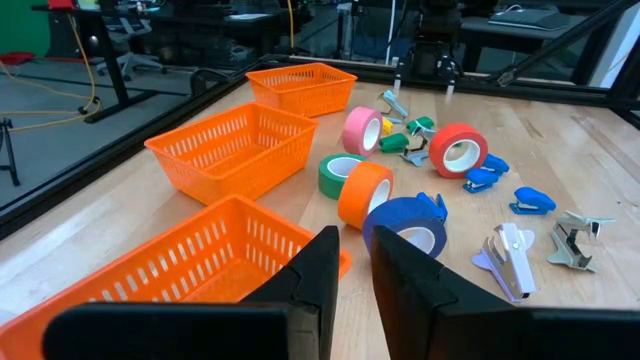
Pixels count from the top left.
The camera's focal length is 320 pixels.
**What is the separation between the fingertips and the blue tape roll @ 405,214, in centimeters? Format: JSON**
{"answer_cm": 13.5}

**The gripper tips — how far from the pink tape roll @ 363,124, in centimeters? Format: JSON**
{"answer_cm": 29.6}

